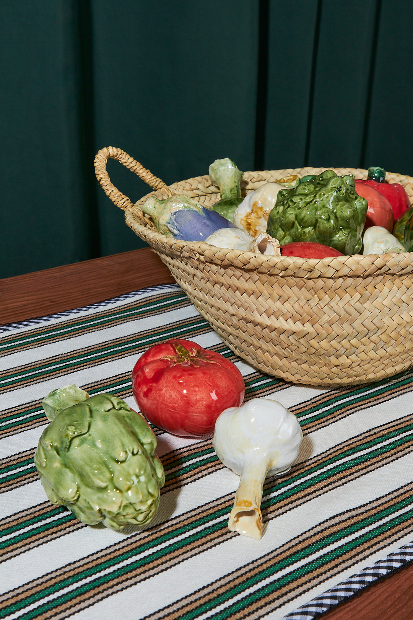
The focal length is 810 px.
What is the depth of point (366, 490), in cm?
64.3
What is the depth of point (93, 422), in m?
0.587
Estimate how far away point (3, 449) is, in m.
0.690
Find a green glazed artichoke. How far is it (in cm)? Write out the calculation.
Pixel: (99, 459)
Edge pixels: (53, 392), (142, 524)
Size in the image = √((142 − 53)² + (524 − 392)²) = 159 px
Real size ≈ 11.4 cm
Distance from the camera = focal length × real size / size in the image = 810 × 11.4 / 159 = 58.1 cm
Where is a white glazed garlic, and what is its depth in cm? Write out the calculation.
Pixel: (256, 455)
Edge pixels: (243, 534), (264, 398)
Size in the image = √((264 − 243)² + (534 − 398)²) = 138 px
Real size ≈ 10.6 cm
Distance from the camera = focal length × real size / size in the image = 810 × 10.6 / 138 = 62.2 cm
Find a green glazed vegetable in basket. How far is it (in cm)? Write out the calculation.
Pixel: (320, 213)
Edge pixels: (269, 216), (366, 211)
Size in the image = √((366 − 269)² + (216 − 211)²) = 97 px
Real size ≈ 9.0 cm
Distance from the camera = focal length × real size / size in the image = 810 × 9.0 / 97 = 75.2 cm
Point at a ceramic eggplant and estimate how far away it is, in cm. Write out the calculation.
Pixel: (184, 217)
Edge pixels: (142, 208), (233, 226)
Size in the image = √((233 − 142)² + (226 − 208)²) = 93 px
Real size ≈ 9.4 cm
Distance from the camera = focal length × real size / size in the image = 810 × 9.4 / 93 = 81.9 cm
